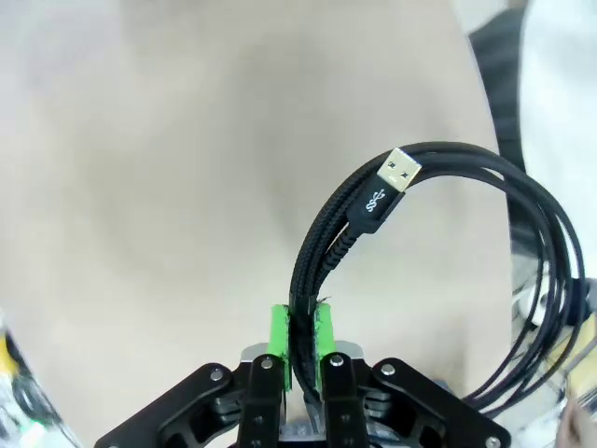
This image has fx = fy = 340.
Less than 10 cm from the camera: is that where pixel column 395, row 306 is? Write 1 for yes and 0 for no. 0
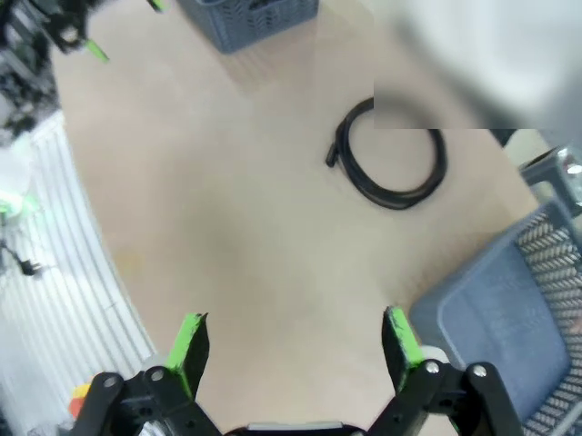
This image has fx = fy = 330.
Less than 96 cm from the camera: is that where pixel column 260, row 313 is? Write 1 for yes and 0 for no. 1
